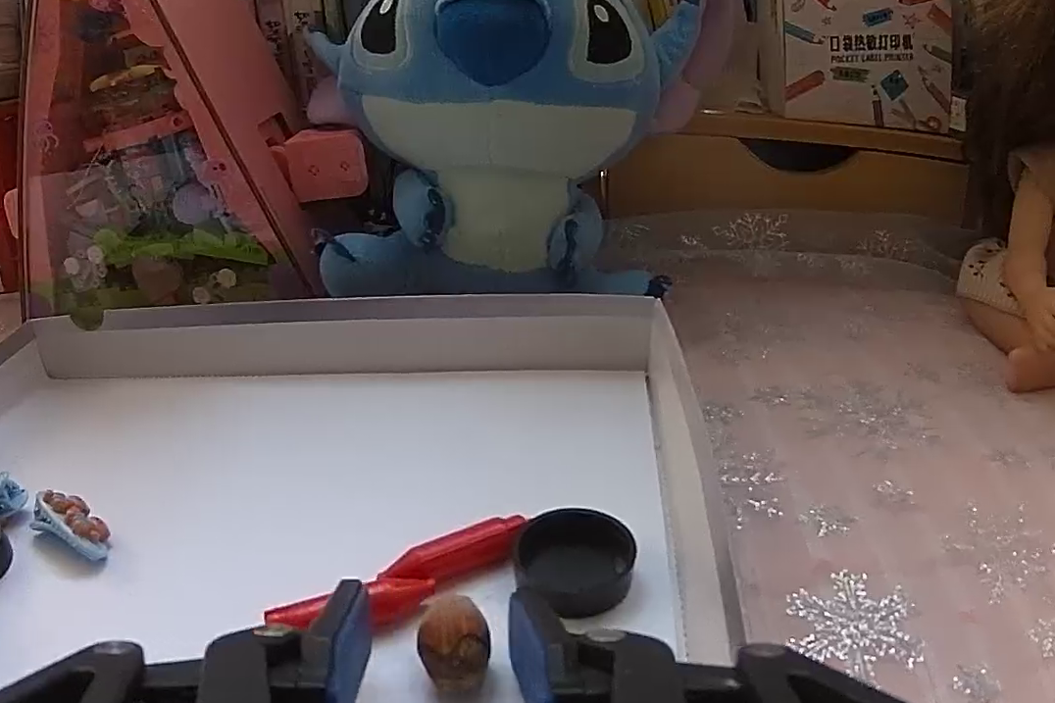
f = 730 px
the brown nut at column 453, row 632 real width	16mm
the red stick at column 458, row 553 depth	199mm
